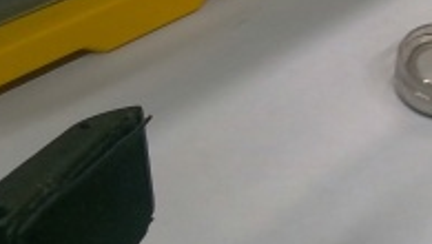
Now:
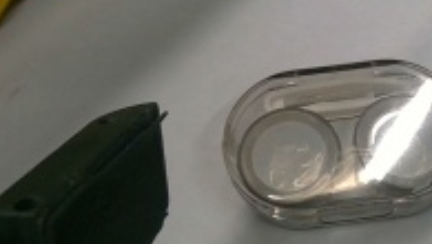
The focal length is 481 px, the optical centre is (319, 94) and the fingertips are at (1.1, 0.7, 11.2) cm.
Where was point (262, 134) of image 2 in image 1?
[422, 53]
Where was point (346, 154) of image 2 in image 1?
out of view
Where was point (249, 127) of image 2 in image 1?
[414, 48]
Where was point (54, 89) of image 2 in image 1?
[269, 24]
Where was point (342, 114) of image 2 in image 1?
out of view
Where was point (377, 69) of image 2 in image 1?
out of view
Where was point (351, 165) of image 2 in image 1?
out of view
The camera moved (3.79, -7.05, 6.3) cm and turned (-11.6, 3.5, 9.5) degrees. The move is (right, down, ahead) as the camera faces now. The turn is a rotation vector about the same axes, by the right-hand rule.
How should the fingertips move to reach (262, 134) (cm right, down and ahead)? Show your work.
Same point in image 1: (422, 53)
Lens distortion: small
Without the rotation = (422, 53) rotated by (11.6, -3.5, -9.5) degrees = (379, -62)
Parallax in y = -62 - 134 = -196 px
Pixels from centre = -62 - 94 = -156 px
Depth = (focal length * move down - pixels from centre * move ahead) / parallax = (481 * (-7.05) - (-156) * 6.3) / (-196) = (-3391.05 - (-982.8)) / (-196) = -2408.25 / (-196) = 12.3 cm
Right of the camera = (x - centre x) * depth / focal length = (262 - 319) * 12.3 / 481 = -1.5 cm
Down from the camera = (y - centre y) * depth / focal length = (134 - 94) * 12.3 / 481 = 1.0 cm
Offset = (right, down, depth) - fingertips = (-1.5, 1.0, 12.3) - (1.1, 0.7, 11.2) = (-2.6, 0.3, 1.1) cm
Between the fingers? maybe
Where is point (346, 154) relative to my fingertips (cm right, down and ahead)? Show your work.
Same point in image 1: out of view, so can't triangulate
Depth by eye ~ 11.9 cm
Right of the camera = (x - centre x) * depth / focal length = (346 - 319) * 11.9 / 481 = 0.7 cm
Down from the camera = (y - centre y) * depth / focal length = (154 - 94) * 11.9 / 481 = 1.5 cm
Offset = (right, down, depth) - fingertips = (0.7, 1.5, 11.9) - (1.1, 0.7, 11.2) = (-0.4, 0.8, 0.7) cm
Between the fingers? yes
